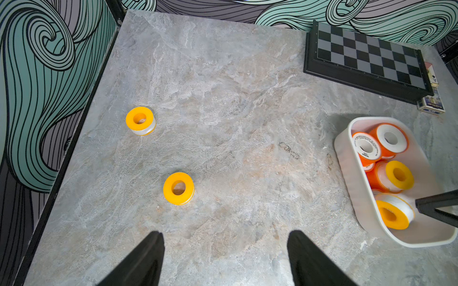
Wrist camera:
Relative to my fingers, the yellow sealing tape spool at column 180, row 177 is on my left.
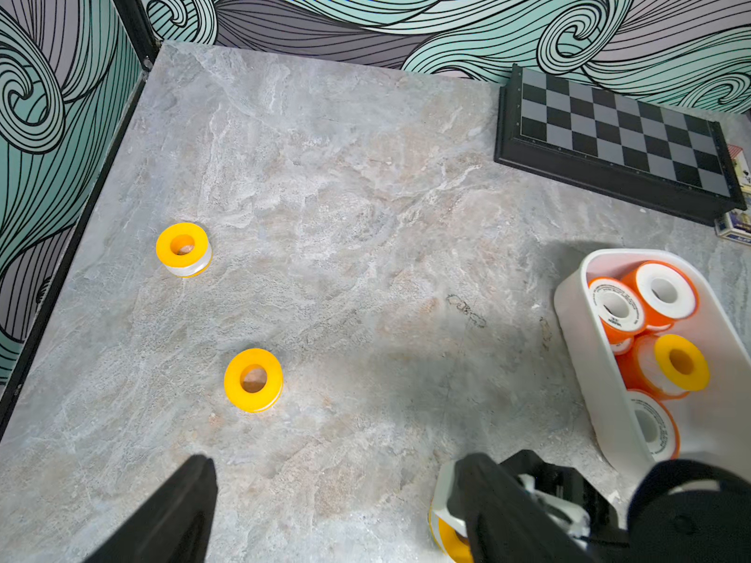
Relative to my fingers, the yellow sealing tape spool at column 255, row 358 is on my left.
